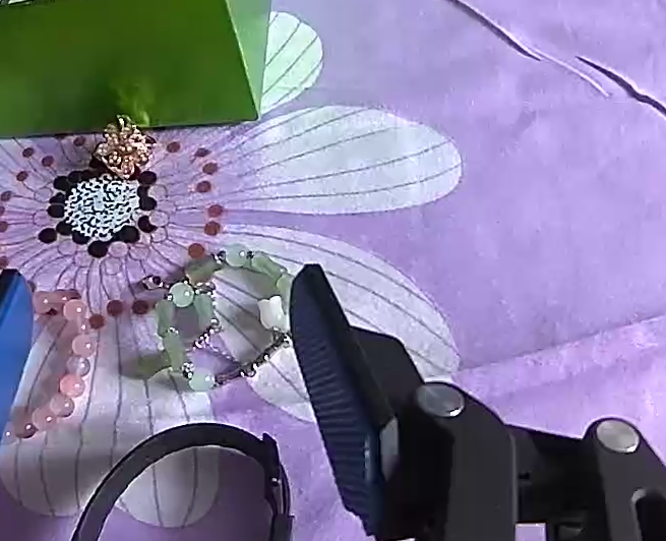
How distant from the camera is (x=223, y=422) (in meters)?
0.186

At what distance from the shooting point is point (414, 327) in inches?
7.77

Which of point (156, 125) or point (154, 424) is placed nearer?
point (154, 424)

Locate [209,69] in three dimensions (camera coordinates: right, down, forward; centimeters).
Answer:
(-4.5, -7.4, 22.0)

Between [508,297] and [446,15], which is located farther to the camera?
[446,15]

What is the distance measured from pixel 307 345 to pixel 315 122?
0.148 metres

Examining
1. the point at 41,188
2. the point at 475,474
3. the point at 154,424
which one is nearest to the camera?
the point at 475,474

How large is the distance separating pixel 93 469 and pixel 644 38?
279 mm

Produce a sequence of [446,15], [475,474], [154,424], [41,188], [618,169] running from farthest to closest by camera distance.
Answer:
[446,15] → [41,188] → [618,169] → [154,424] → [475,474]

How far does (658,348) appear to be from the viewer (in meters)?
0.183

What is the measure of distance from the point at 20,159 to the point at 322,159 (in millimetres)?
135

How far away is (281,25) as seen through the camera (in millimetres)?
278

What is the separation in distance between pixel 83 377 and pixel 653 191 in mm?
210

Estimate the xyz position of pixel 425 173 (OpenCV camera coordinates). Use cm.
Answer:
(3.4, -3.4, 22.7)

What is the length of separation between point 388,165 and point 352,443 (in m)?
0.156

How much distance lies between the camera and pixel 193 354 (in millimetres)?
198

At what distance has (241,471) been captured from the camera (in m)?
0.179

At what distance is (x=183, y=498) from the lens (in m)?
0.175

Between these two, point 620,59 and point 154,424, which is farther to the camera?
point 620,59

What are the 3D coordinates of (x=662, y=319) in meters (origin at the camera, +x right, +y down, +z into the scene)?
(0.110, 0.022, 0.187)

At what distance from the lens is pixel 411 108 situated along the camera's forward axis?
0.243 m

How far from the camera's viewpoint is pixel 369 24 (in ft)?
0.892
